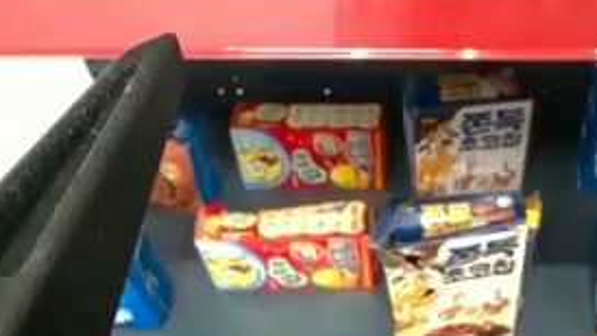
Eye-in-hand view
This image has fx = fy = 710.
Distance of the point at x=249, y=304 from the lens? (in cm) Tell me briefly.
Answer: Approximately 68.4 cm.
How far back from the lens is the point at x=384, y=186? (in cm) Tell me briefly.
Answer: It's 73.2 cm away.
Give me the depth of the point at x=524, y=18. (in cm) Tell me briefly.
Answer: About 31.2 cm.
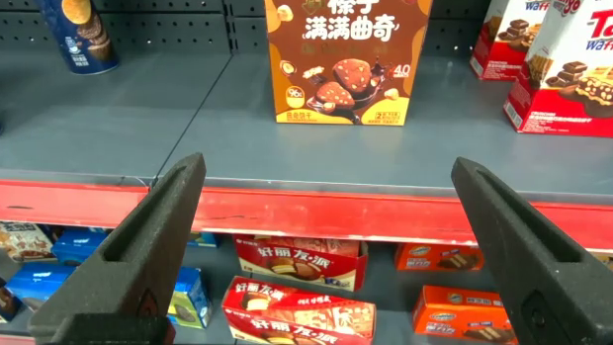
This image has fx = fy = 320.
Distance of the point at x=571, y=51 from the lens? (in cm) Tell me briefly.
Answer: Approximately 27.5 cm.
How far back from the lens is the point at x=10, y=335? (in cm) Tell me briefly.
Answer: It's 60.8 cm away.
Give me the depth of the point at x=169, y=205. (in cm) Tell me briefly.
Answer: About 9.6 cm.
